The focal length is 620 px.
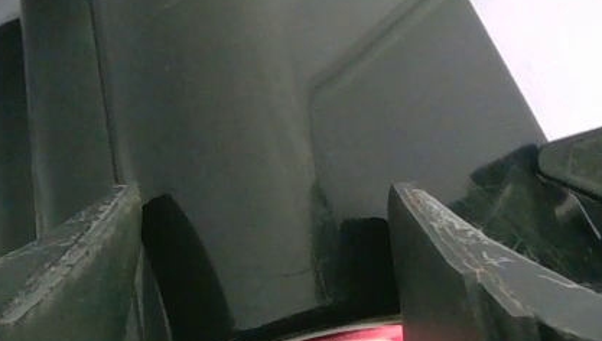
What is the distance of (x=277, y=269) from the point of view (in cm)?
13.0

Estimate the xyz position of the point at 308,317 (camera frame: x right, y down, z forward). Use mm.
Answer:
(1, 29, 128)

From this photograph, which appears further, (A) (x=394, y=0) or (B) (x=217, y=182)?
(A) (x=394, y=0)

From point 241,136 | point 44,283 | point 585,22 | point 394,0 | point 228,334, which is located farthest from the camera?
point 585,22

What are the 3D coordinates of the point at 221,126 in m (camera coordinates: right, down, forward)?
(-0.019, -0.010, 0.144)

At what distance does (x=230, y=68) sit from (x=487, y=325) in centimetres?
9.1

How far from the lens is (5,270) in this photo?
92mm

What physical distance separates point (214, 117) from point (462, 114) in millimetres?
100

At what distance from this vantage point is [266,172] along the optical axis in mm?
140

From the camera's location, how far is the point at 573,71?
69.4cm

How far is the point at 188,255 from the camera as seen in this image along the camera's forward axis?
132 mm

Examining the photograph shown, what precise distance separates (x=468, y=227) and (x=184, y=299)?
0.192ft

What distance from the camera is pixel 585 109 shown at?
701mm

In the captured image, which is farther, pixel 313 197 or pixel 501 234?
pixel 501 234

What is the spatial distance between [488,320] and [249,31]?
10.2cm

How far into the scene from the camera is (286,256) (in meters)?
0.132

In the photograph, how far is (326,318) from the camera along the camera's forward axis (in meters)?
0.130

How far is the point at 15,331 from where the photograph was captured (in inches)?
2.83

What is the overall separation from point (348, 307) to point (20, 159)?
154mm

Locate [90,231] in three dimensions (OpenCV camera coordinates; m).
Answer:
(-0.037, 0.011, 0.108)

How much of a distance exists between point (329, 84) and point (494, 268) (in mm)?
87

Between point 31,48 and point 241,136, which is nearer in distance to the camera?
point 241,136

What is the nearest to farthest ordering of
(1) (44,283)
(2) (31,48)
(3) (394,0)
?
(1) (44,283) < (2) (31,48) < (3) (394,0)
